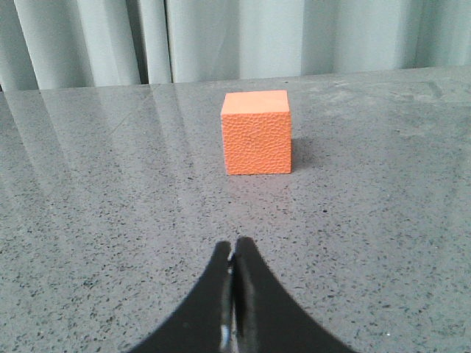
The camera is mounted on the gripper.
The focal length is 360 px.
(1) Give me the depth of the orange cube.
Solution: It's 302 mm away.
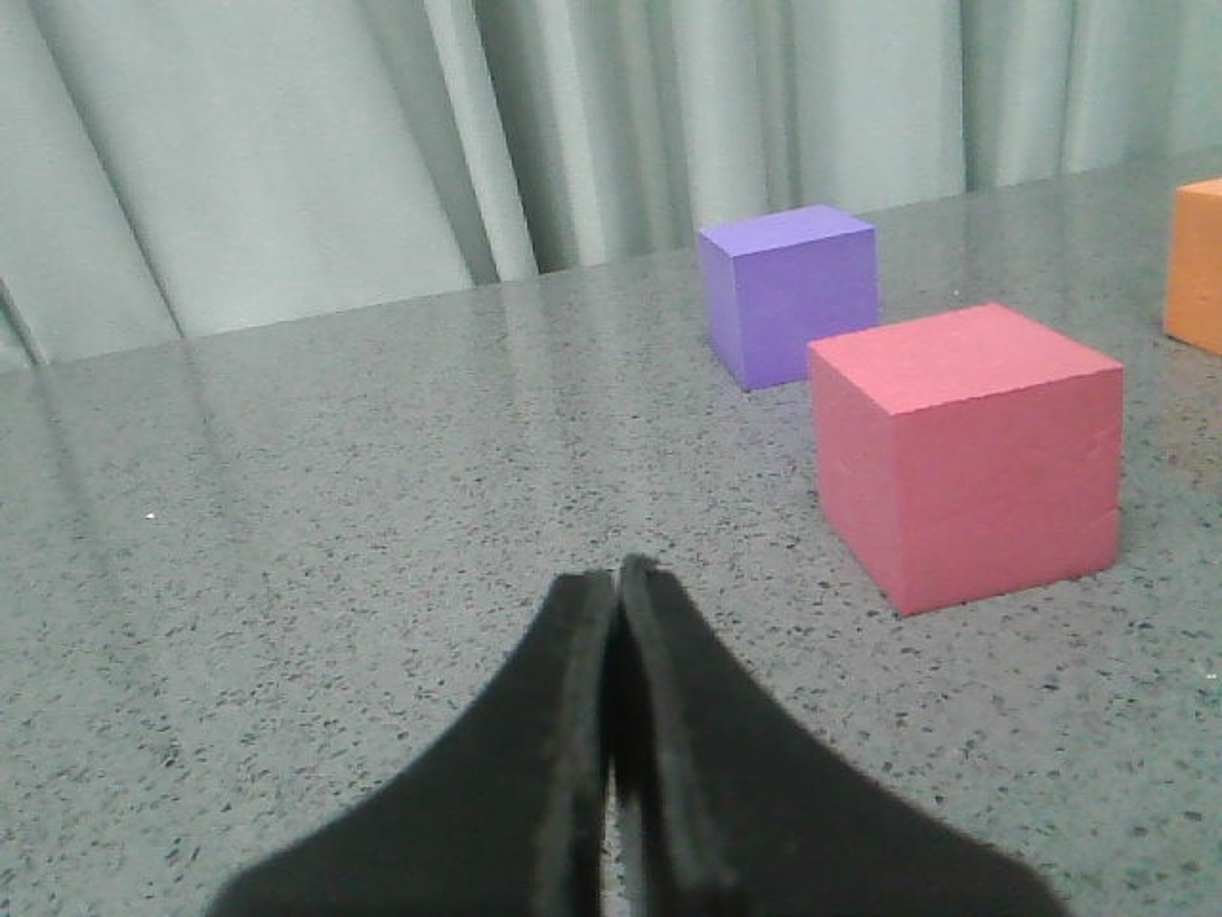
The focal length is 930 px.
(2) Give me the depth of the pink-red cube @ (969, 421).
Solution: It's 226 mm away.
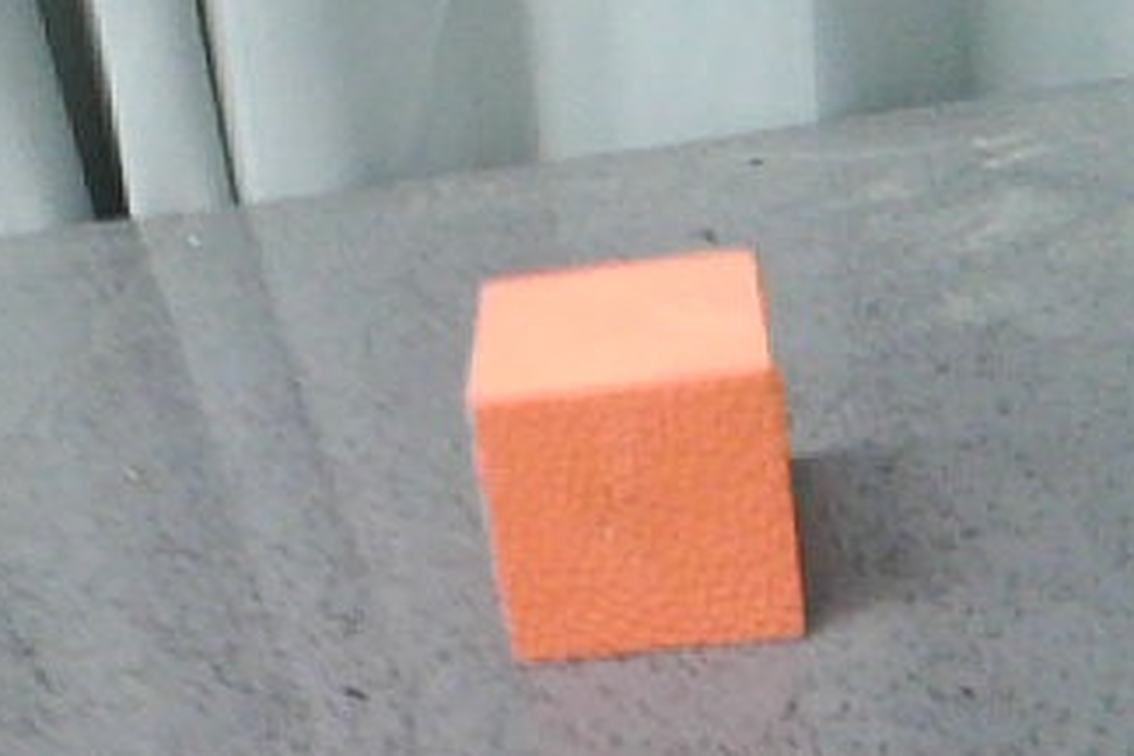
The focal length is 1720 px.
(3) Give me the depth of the orange cube.
Solution: It's 319 mm away.
